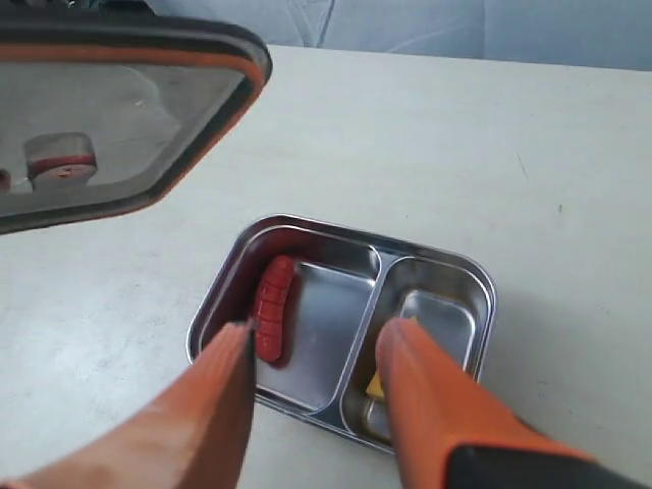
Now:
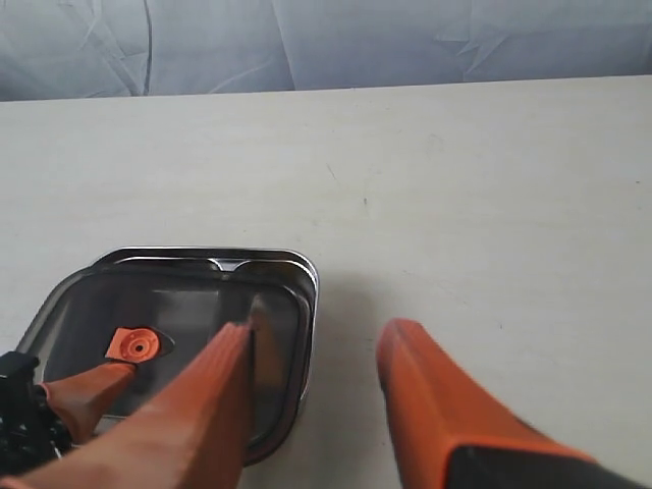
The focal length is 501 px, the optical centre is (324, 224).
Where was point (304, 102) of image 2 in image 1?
[498, 75]
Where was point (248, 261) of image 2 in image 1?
[409, 256]
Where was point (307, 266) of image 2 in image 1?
[479, 276]
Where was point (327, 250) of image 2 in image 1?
[501, 258]
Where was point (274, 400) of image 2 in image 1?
hidden
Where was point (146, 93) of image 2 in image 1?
[320, 45]
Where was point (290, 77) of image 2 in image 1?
[482, 44]
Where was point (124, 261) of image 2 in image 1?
[280, 228]
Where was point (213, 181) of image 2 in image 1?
[378, 154]
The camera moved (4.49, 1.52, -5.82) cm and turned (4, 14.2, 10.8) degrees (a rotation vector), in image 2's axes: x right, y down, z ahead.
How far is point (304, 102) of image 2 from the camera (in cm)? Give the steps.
Same point in image 1: (498, 75)
Lens distortion: small
With the camera's turn undone = (498, 75) rotated by (-4, -14.2, -10.8) degrees = (341, 101)
Shift in x = 341 − 304 = 37 px
Pixels from centre = 341 − 324 = 17 px
Depth = (focal length × move right − pixels from centre × move ahead) ÷ shift = (501 × 4.49 − 17 × (-5.82)) ÷ 37 = (2249.49 − (-98.94)) ÷ 37 = 2348.43 ÷ 37 = 63.5 cm
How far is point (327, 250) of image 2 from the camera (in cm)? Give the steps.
Same point in image 1: (501, 258)
Lens distortion: small
With the camera's turn undone = (501, 258) rotated by (-4, -14.2, -10.8) degrees = (377, 270)
Shift in x = 377 − 327 = 50 px
Pixels from centre = 377 − 324 = 53 px
Depth = (focal length × move right − pixels from centre × move ahead) ÷ shift = (501 × 4.49 − 53 × (-5.82)) ÷ 50 = (2249.49 − (-308.46)) ÷ 50 = 2557.95 ÷ 50 = 51.2 cm
